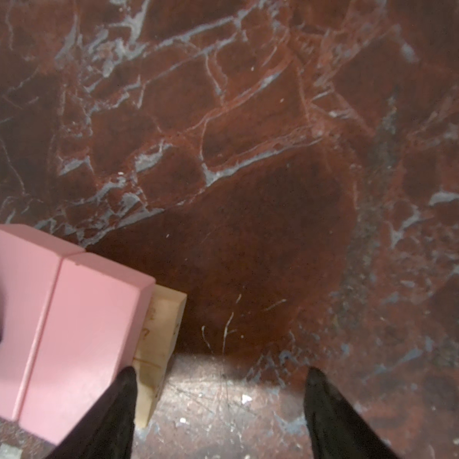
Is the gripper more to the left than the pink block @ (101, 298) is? No
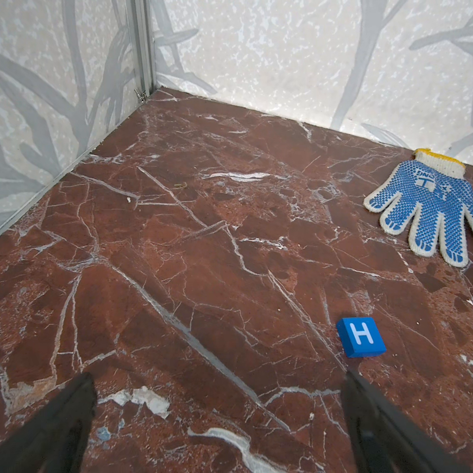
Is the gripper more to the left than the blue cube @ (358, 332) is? Yes
